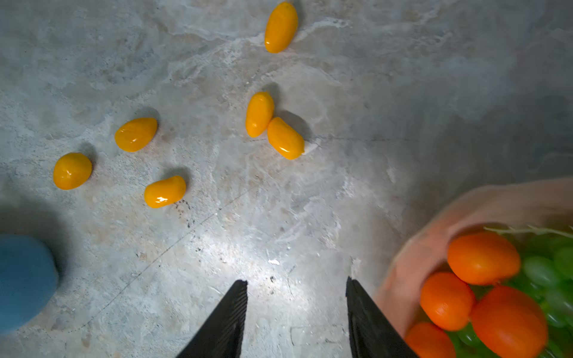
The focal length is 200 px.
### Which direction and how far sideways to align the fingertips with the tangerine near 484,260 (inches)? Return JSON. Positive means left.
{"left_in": -5.5}

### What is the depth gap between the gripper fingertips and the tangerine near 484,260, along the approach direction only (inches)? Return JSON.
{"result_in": 1.7}

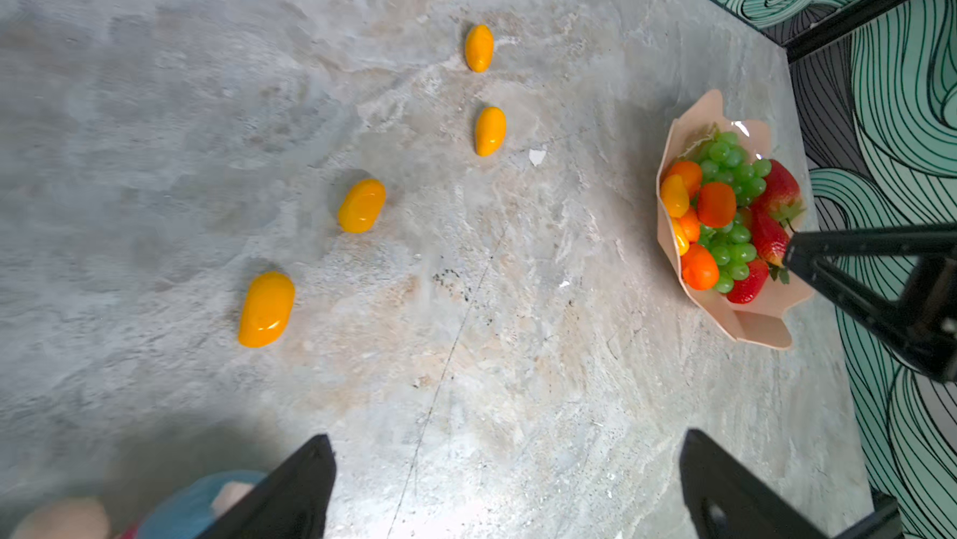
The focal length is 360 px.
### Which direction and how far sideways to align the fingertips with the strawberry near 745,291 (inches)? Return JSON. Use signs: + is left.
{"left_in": -9.6}

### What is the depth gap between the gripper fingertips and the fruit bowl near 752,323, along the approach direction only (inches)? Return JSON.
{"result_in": 8.9}

